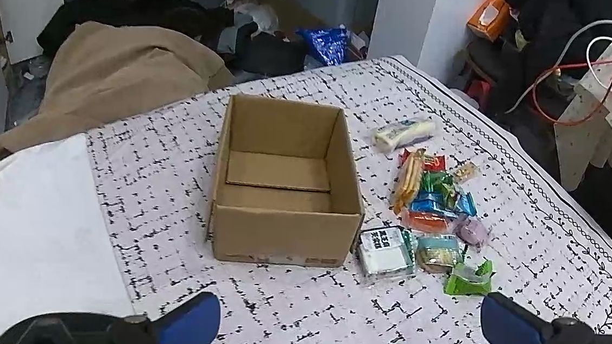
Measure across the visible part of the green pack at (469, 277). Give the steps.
Real span ≈ 5.4 cm
Opposite edges: (448, 276), (492, 279)
Apparent span = √((492 − 448)² + (279 − 276)²) = 44 px
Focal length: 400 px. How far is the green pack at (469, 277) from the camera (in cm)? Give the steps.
Depth = focal length × real span / apparent span = 400 × 5.4 / 44 = 49.1 cm
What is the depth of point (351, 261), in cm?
49.4
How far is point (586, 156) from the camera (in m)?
0.94
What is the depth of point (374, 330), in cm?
43.4
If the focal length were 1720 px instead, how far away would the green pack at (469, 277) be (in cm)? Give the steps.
Depth = focal length × real span / apparent span = 1720 × 5.4 / 44 = 211.1 cm
